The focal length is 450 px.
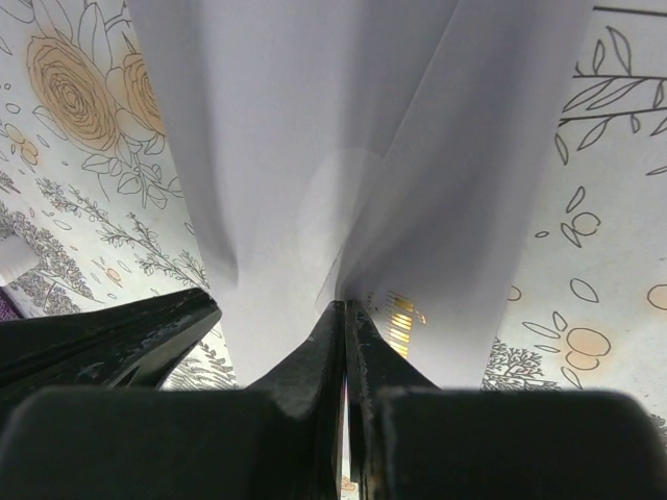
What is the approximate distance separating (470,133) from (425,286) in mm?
48

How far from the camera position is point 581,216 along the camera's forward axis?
0.326ft

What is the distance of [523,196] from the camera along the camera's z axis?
0.10 metres

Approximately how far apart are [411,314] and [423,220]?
0.114 ft

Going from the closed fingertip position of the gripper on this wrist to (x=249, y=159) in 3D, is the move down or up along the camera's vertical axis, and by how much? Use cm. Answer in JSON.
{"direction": "up", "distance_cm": 4.6}

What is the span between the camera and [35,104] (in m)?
0.17

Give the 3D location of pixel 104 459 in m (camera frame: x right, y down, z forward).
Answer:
(-0.016, 0.014, 0.031)

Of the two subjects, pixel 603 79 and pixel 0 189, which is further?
pixel 0 189

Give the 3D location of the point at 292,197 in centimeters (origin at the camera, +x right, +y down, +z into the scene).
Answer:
(-1.2, -1.6, 13.5)

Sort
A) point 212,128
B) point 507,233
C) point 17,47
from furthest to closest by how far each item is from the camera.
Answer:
point 17,47, point 212,128, point 507,233

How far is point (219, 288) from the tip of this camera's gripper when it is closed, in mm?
61

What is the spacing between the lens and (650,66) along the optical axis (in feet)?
0.26

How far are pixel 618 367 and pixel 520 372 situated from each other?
0.089ft

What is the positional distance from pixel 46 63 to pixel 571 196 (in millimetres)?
166

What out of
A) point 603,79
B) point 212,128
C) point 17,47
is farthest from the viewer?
point 17,47

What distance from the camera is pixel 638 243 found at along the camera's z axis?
3.81 inches

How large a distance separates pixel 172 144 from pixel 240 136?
0.03 metres

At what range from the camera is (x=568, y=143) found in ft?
0.30

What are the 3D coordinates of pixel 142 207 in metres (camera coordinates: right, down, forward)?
(-0.074, -0.016, 0.177)

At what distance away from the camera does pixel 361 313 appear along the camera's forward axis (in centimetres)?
13.0

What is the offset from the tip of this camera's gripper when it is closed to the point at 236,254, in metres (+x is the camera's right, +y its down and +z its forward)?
(-0.040, -0.018, 0.016)

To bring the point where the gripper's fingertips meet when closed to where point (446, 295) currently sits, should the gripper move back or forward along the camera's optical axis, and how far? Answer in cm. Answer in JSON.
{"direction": "back", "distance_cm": 2.1}

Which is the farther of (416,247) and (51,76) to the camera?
(51,76)

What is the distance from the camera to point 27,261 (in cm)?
25.5

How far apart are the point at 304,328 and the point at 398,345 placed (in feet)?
0.13

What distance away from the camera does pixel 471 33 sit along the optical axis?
0.285 feet
